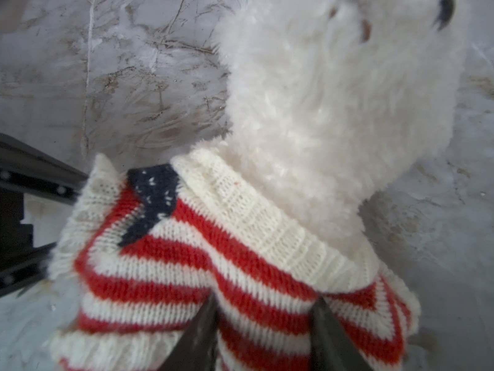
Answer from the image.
How far must you still advance to be level with the red-and-white striped sweater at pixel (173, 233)? (Unit: inches)
0.2 inches

how far is the sleeve at pixel (144, 290) away from the gripper tips
(A) 3.5 inches
(B) 1.0 inches
(C) 1.9 inches
(D) 0.6 inches
(C) 1.9 inches

how much up/down does the arm need to go, in the gripper's frame, to face the red-and-white striped sweater straight on
(A) down by 1.3 inches
(B) up by 1.3 inches
(B) up by 1.3 inches

